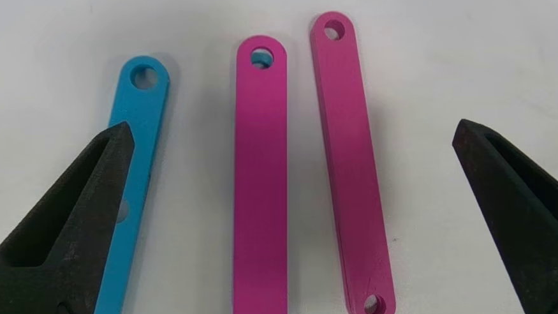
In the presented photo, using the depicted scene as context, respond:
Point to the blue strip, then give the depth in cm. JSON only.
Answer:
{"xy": [142, 102], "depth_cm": 15.6}

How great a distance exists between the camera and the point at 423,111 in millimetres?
185

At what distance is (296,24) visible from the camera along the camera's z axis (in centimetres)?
18.0

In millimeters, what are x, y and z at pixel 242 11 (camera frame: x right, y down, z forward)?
(-16, -63, 176)

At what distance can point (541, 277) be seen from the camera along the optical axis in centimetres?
8.6

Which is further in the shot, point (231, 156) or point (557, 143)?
point (557, 143)

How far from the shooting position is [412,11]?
0.192 metres

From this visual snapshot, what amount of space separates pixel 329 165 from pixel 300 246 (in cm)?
3.5

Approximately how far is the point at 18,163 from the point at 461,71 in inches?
7.53

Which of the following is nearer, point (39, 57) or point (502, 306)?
point (39, 57)

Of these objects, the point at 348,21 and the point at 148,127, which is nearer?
the point at 148,127

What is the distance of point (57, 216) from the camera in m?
0.085

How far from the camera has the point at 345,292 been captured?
16.5cm

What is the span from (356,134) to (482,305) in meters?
0.091

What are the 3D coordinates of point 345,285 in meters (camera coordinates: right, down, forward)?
(0.026, 0.051, 0.166)

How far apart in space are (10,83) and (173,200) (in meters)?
0.077

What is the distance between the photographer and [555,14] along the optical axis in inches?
8.16

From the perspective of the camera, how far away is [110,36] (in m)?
0.163
